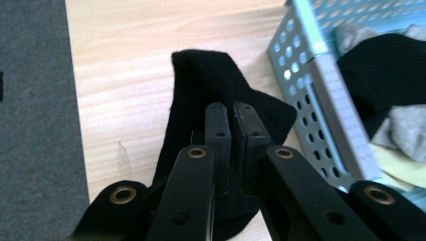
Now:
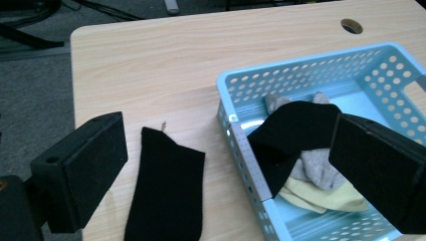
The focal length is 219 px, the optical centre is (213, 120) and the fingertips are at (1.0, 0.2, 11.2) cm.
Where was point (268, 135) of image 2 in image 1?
[355, 80]
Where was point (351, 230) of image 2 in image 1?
out of view
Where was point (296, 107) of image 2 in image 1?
[387, 44]
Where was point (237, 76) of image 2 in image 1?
out of view
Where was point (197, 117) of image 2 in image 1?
[240, 53]
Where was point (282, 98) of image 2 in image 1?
[366, 30]
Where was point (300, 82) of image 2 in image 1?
[391, 8]
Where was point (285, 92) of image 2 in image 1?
[365, 23]
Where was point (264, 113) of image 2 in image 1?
[334, 52]
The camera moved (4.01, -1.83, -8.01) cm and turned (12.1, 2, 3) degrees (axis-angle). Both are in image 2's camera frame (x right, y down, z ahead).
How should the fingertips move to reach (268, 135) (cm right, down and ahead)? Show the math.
Match in image 1: (355, 80)
Lens distortion: small
Without the rotation = (355, 80) rotated by (-12.1, -2, -3) degrees = (341, 120)
Parallax in x = 341 - 268 = 73 px
Pixels from centre = 341 - 213 = 128 px
Depth = (focal length * move right - pixels from centre * move ahead) / parallax = (219 * 4.01 - 128 * (-8.01)) / 73 = (878.19 - (-1025.28)) / 73 = 1903.47 / 73 = 26.1 cm
Right of the camera ~ 6.7 cm
Down from the camera ~ 1.7 cm
Offset = (right, down, depth) - fingertips = (6.7, 1.7, 26.1) - (1.0, 0.2, 11.2) = (5.7, 1.5, 14.9) cm
Between the fingers? no
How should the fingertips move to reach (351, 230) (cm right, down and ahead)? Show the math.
Match in image 1: out of view, so can't triangulate
Depth ~ 24.3 cm
Right of the camera ~ 15.5 cm
Down from the camera ~ 12.3 cm
Offset = (right, down, depth) - fingertips = (15.5, 12.3, 24.3) - (1.0, 0.2, 11.2) = (14.5, 12.1, 13.1) cm
Between the fingers? no
